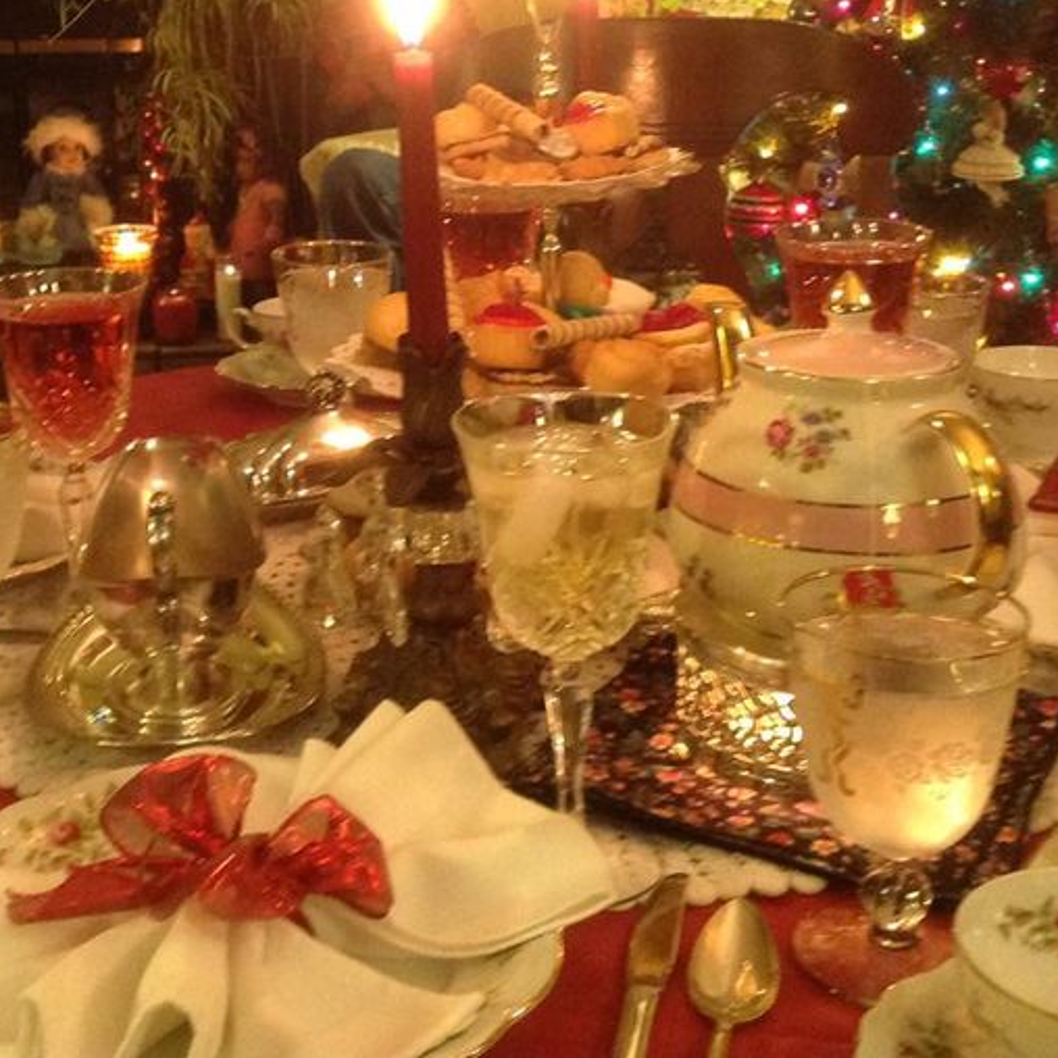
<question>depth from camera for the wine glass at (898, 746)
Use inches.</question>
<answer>~36.7 inches</answer>
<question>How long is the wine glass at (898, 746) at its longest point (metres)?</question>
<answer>~0.158 metres</answer>
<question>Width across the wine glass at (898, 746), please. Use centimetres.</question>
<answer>~7.2 centimetres</answer>
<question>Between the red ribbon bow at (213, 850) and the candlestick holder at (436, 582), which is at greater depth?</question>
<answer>the candlestick holder</answer>
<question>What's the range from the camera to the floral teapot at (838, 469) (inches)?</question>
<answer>~42.2 inches</answer>
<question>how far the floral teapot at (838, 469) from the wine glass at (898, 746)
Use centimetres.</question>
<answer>~16.6 centimetres</answer>
